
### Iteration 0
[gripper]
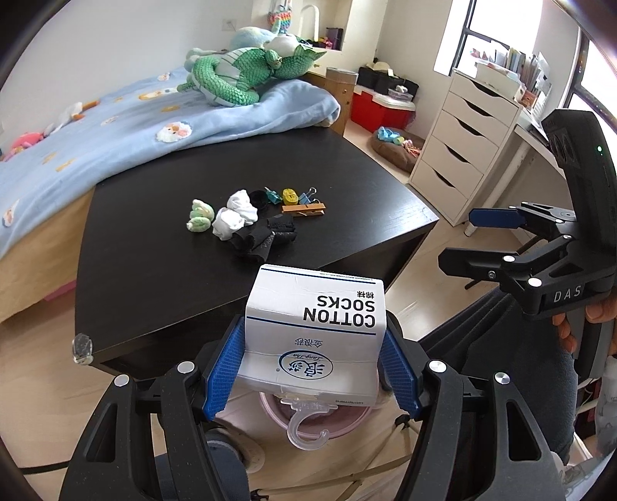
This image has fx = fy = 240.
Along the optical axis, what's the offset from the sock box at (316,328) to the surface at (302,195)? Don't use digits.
twenty-four centimetres
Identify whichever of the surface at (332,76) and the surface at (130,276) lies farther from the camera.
the surface at (332,76)
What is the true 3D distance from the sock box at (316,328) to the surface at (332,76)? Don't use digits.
sixty-three centimetres

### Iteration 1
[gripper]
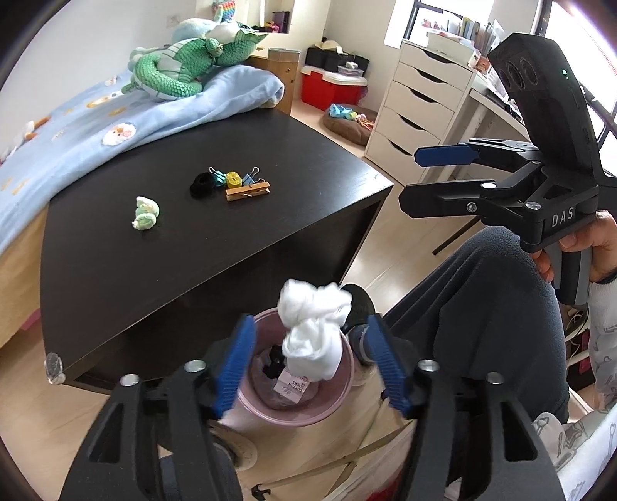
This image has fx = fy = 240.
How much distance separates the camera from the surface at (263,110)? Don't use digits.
fifty centimetres

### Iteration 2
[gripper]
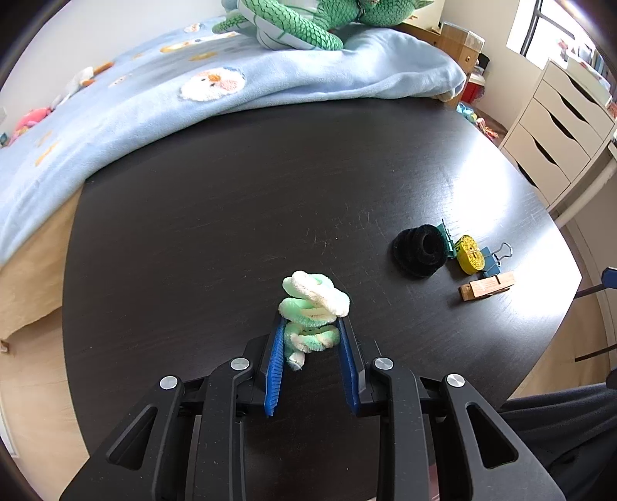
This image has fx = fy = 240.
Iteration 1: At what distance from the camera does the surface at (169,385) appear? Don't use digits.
six centimetres
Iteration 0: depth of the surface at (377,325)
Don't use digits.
ten centimetres
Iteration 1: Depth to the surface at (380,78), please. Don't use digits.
one hundred twenty-eight centimetres
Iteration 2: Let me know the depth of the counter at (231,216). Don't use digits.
seventeen centimetres
